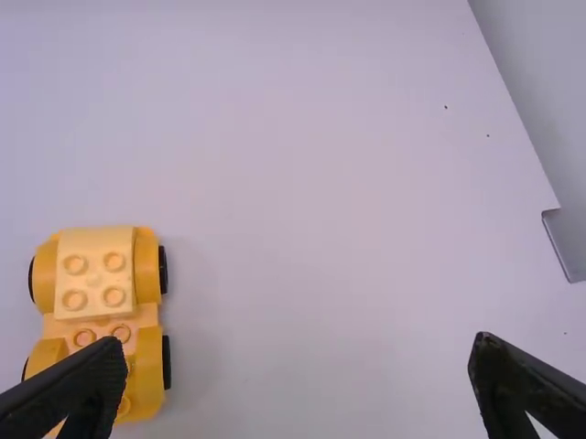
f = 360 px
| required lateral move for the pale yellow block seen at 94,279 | left |
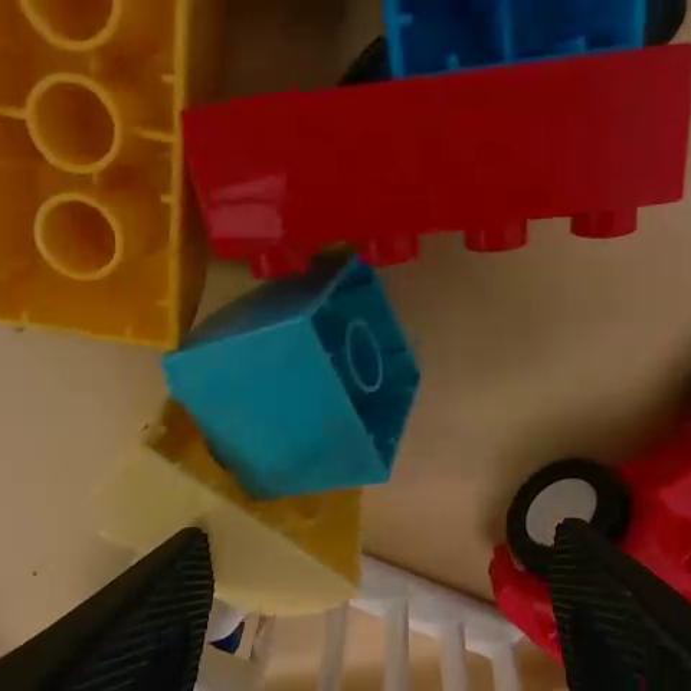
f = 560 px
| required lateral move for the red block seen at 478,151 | right |
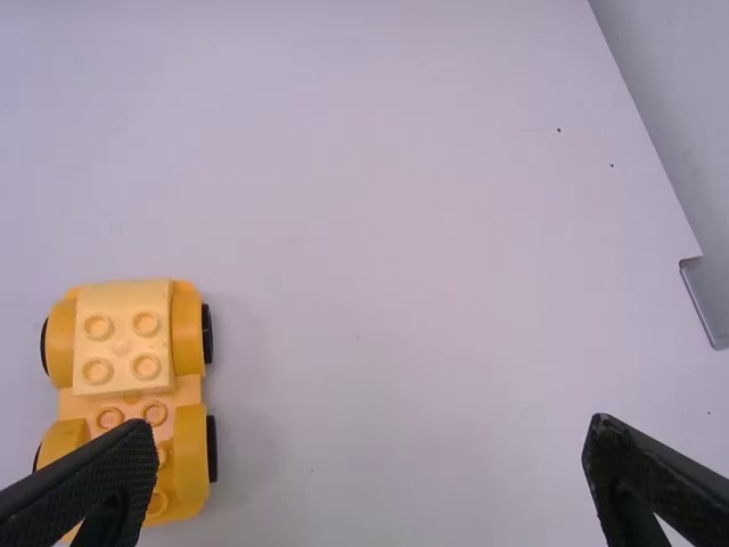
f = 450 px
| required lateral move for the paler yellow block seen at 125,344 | left |
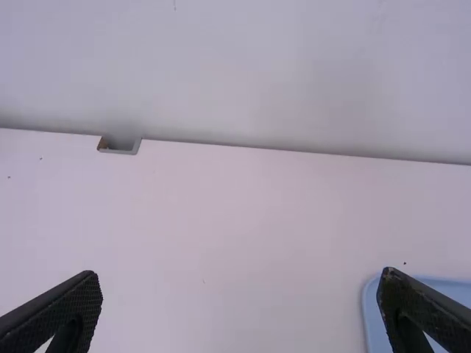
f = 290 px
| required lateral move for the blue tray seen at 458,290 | right |
